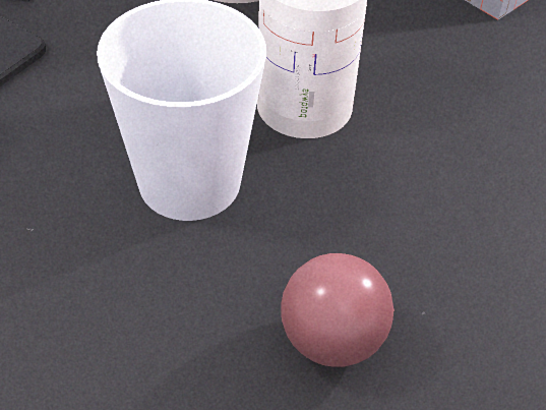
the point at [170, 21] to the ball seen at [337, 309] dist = 19 cm
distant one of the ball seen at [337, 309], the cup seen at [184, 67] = The cup
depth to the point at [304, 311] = 42 cm
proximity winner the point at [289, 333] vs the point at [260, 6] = The point at [289, 333]
